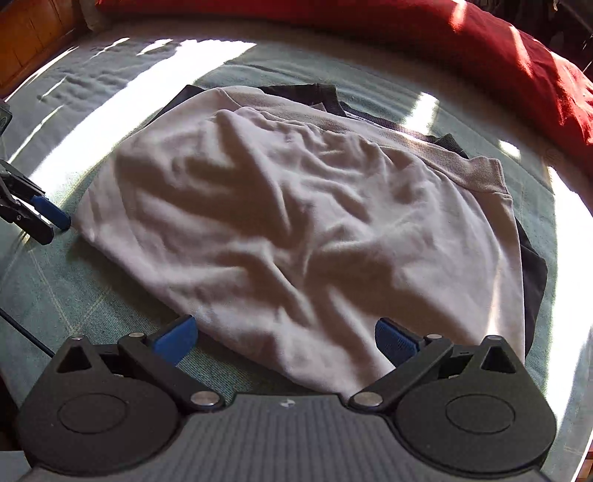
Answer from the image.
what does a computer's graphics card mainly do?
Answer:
renders images for the display
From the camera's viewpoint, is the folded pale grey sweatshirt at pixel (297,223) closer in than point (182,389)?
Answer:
no
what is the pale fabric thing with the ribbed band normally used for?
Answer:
wearing to keep warm
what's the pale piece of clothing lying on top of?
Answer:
a dark piece of fabric
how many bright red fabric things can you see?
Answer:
there is one red fabric thing.
